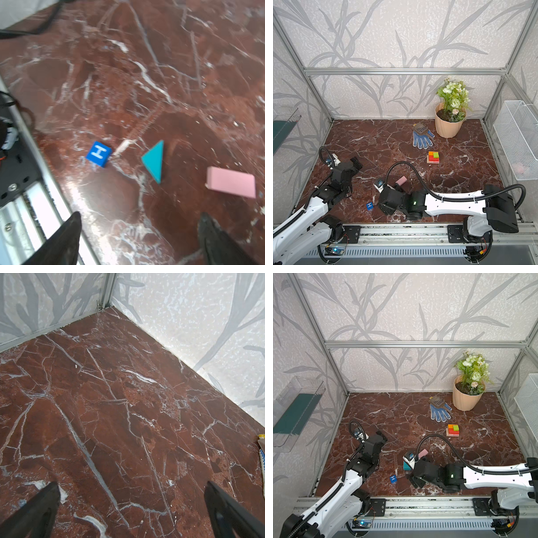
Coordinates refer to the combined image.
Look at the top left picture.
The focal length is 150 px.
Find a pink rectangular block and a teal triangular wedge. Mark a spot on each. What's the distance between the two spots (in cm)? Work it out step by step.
Pink rectangular block: at (231, 181), depth ≈ 21.6 cm
Teal triangular wedge: at (153, 160), depth ≈ 21.2 cm
Gap across the image ≈ 11.6 cm
Depth gap = 21.6 - 21.2 = 0.4 cm
Total distance = sqrt(gap across the image^2 + depth gap^2) = sqrt(11.6^2 + 0.4^2) = 11.6 cm
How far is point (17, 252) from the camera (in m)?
0.203
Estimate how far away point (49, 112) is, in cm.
27.6
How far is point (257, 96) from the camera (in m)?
0.276
